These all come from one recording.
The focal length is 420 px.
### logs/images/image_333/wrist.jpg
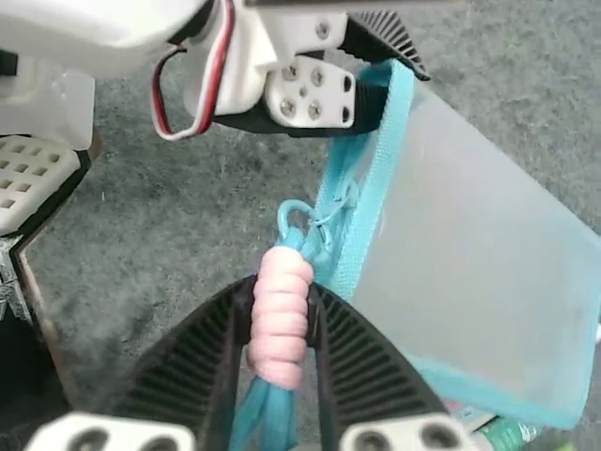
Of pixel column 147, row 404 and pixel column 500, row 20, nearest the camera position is pixel column 147, row 404.
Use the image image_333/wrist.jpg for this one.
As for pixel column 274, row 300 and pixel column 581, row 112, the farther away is pixel column 581, row 112.
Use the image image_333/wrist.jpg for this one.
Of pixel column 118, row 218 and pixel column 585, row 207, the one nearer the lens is pixel column 118, row 218.
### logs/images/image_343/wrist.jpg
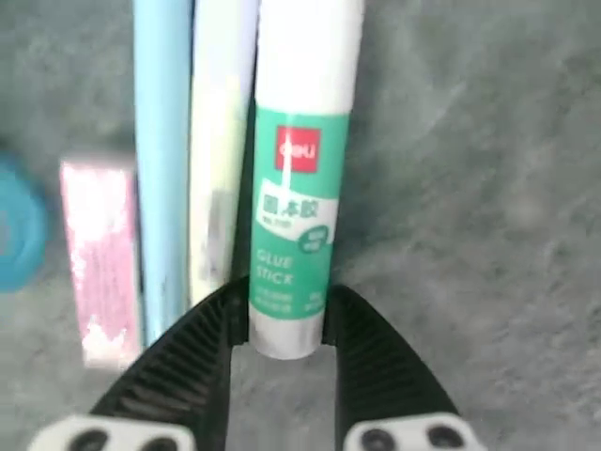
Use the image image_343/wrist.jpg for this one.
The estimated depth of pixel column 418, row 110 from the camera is 10.1 cm.
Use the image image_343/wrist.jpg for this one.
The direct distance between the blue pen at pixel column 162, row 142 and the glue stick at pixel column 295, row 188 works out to 3.5 cm.
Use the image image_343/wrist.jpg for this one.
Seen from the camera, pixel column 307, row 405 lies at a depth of 14.5 cm.
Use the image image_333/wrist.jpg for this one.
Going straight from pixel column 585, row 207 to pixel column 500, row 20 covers 15.5 cm.
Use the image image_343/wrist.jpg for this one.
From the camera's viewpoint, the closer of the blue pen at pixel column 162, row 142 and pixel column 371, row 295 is the blue pen at pixel column 162, row 142.
